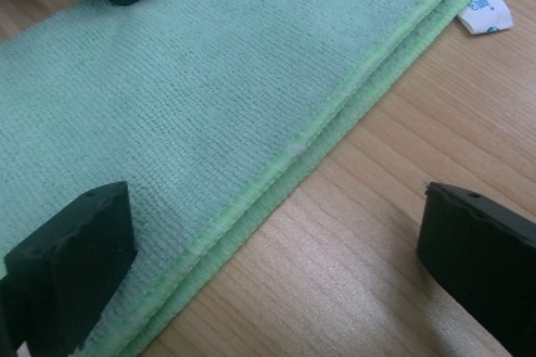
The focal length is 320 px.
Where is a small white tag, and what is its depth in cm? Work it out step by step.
Pixel: (486, 15)
Opposite edges: (457, 17), (511, 17)
Apparent size = 511 - 457 = 54 px
Physical size ~ 2.3 cm
Distance from the camera = focal length * physical size / apparent size = 320 * 2.3 / 54 = 13.6 cm
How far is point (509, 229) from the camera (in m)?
0.061
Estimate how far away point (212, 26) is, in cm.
12.3
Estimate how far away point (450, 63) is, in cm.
13.0
